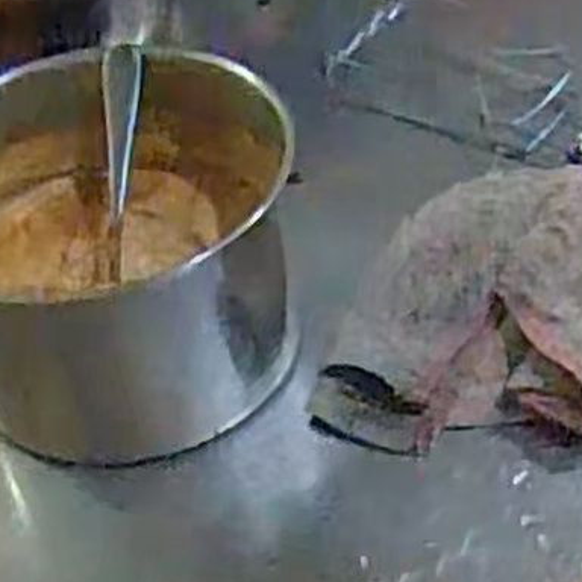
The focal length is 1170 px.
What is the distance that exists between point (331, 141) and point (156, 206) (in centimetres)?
13.4

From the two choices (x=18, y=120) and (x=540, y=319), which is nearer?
(x=540, y=319)

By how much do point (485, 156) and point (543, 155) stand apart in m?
0.035

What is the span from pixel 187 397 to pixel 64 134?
0.552ft

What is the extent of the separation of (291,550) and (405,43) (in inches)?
15.26

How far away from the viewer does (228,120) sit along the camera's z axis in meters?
0.642

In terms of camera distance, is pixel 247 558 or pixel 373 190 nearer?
pixel 247 558

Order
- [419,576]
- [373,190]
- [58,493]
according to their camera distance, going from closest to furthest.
[419,576] < [58,493] < [373,190]

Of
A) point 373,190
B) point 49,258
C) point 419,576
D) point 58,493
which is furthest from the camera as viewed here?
point 373,190

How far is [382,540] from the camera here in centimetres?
52.3

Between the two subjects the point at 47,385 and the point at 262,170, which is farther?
the point at 262,170

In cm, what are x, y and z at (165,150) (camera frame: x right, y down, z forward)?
(-6.9, -7.7, 65.0)

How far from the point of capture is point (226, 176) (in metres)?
0.660

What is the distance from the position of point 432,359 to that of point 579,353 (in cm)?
7.2

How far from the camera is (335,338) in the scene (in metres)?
0.597

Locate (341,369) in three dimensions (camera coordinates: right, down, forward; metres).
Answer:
(0.025, 0.039, 0.580)

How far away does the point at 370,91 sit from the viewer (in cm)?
76.3

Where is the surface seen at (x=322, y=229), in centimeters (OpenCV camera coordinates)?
(1.7, -3.4, 66.0)

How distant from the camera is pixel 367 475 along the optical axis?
21.73 inches

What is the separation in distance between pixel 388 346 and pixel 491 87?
0.792ft

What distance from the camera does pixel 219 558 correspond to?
1.723 ft

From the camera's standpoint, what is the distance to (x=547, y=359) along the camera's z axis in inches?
22.10

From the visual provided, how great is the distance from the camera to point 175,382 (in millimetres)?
580
